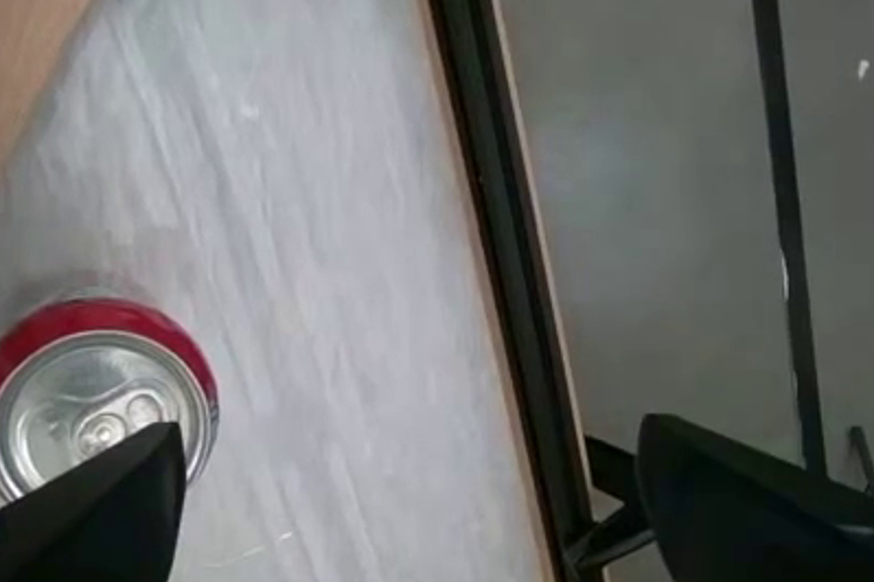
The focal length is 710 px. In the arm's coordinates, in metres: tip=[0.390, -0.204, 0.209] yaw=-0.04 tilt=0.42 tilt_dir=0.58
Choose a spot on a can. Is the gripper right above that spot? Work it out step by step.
Can: at (93, 373)
Where the gripper would land: (200, 328)
Error right in the picture ≈ -0.045 m
Error up in the picture ≈ 0.001 m
Picture right, in the arm's axes = (cos(yaw), sin(yaw)) = (cos(-0.04), sin(-0.04)) = (0.999, -0.040)
Picture up, in the arm's axes = (-sin(yaw), cos(yaw)) = (0.040, 0.999)
Move = error right · picture right + error up · picture up = -0.045 · (0.999, -0.040) + 0.001 · (0.040, 0.999) = (-0.045, 0.003) m
Goal = tip + move = (0.390, -0.204) + (-0.045, 0.003) = (0.345, -0.201) m
Distance to move = √((-0.045)² + 0.003²) = 0.045 m
Lined up (within 0.02 m)? 0.045 ≥ 0.02, so no
